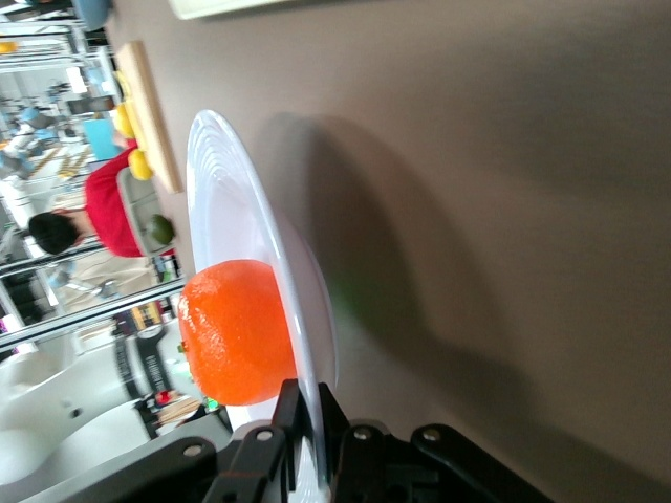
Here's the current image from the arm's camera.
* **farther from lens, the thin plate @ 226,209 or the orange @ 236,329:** thin plate
